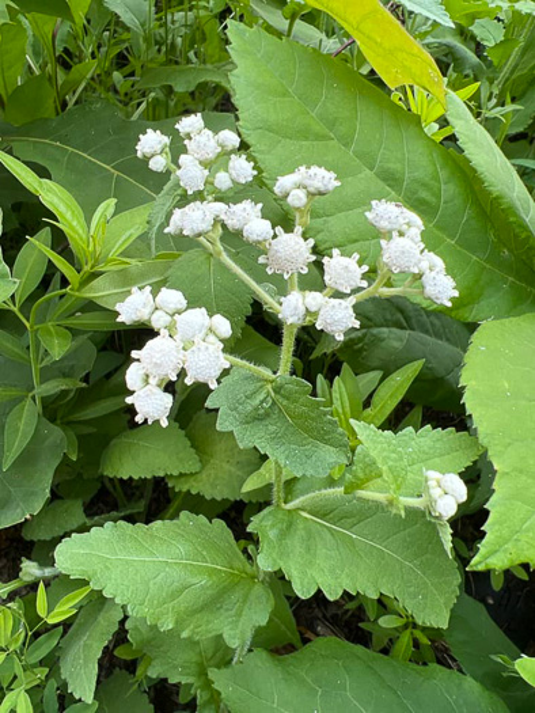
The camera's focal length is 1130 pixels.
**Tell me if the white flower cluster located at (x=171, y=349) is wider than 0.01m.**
Yes

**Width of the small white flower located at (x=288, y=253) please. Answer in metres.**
0.013m

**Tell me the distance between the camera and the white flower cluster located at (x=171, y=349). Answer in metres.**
0.274m

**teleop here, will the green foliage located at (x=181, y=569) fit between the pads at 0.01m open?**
No

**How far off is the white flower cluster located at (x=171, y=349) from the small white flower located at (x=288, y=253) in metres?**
0.041m

